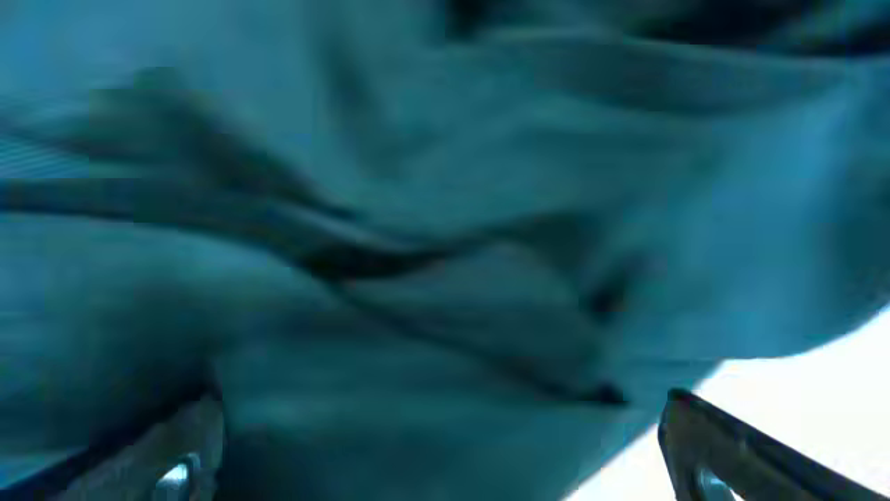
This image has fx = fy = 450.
Robot self-check: advance 4.5 centimetres in gripper direction; still short of the cloth at <431, 220>? (yes/no) Answer: no
the move, not forward, that aims the claw at the cloth at <431, 220>? (in cm) Roughly is fine. Answer: left by 0 centimetres, up by 3 centimetres
